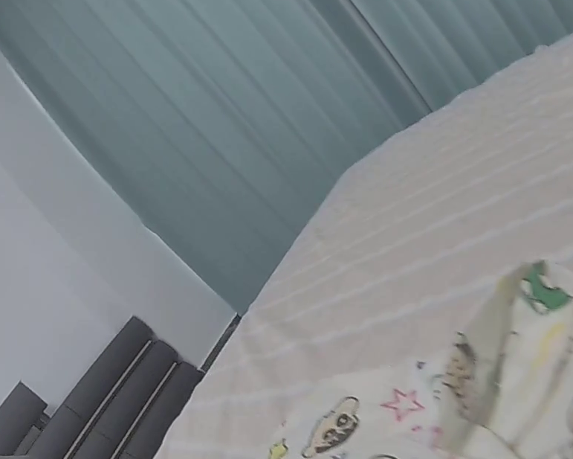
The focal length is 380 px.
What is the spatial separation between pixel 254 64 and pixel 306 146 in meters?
0.414

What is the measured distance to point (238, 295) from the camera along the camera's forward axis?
7.871 ft

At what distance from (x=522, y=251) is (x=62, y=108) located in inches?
98.55

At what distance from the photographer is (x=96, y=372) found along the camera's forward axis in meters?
1.815

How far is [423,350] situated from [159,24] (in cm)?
188.0

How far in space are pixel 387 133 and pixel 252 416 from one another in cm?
134.0

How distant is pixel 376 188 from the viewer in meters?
0.874

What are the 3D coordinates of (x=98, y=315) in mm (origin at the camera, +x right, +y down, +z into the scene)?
(-1036, 427, 2043)

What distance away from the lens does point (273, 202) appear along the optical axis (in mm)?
1968

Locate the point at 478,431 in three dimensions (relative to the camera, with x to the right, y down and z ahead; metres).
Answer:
(0.078, 0.085, 0.133)

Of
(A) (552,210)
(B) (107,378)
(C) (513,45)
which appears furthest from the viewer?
(B) (107,378)

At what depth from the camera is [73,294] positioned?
200.9 cm

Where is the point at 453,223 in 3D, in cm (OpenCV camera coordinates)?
(20.0, -1.1, 43.7)

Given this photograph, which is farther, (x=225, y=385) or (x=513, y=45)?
(x=513, y=45)

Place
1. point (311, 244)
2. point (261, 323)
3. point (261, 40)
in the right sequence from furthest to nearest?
point (261, 40)
point (311, 244)
point (261, 323)

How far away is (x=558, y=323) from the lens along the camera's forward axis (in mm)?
139

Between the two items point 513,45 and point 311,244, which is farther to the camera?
point 513,45

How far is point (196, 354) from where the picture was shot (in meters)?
2.183

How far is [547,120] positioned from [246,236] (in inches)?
70.16

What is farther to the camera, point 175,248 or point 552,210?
point 175,248

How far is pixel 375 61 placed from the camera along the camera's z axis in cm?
140.6

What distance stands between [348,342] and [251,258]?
1.835 meters

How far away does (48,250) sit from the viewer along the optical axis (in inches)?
78.45
